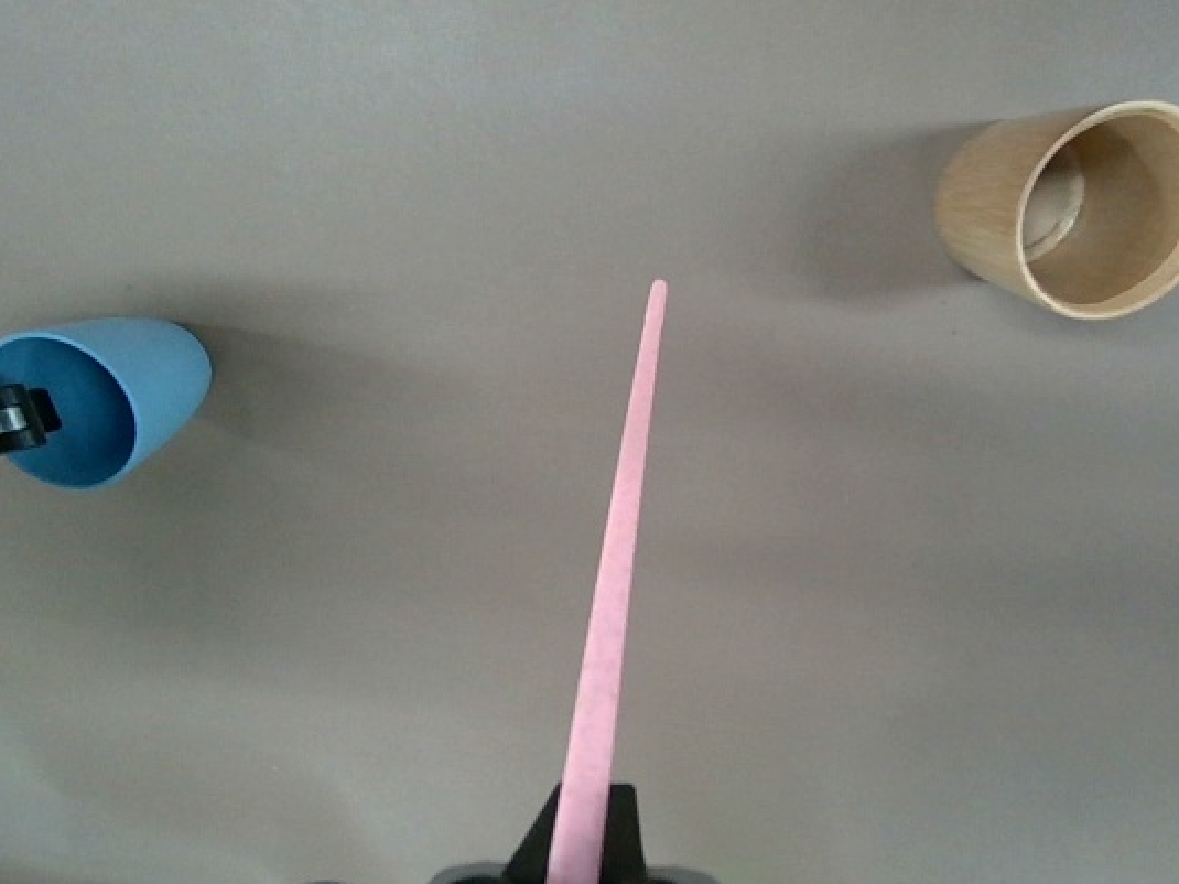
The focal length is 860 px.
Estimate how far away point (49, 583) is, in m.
0.57
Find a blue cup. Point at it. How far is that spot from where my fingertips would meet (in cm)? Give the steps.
Where the fingertips would meet: pixel (595, 834), depth ≈ 16.4 cm
Blue cup: pixel (124, 378), depth ≈ 40.1 cm
Ahead = object depth − fingertip depth = 40.1 − 16.4 = 23.7 cm
Right of the fingertips ≈ -23.9 cm
Down from the fingertips ≈ -12.9 cm
Straight-line distance = √(ahead² + right² + down²) = √(23.7² + (-23.9)² + (-12.9)²) = 36.0 cm
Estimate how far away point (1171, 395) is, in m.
0.49
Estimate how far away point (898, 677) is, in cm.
57.2
